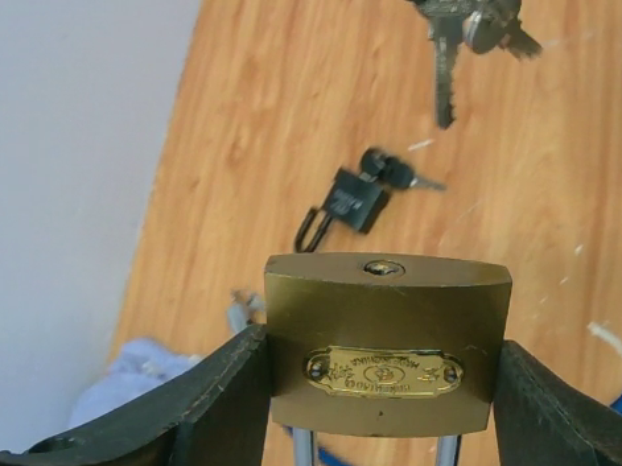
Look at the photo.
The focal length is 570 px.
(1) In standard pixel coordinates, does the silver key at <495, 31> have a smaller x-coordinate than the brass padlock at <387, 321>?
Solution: no
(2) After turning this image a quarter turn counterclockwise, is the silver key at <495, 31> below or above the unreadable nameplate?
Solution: above
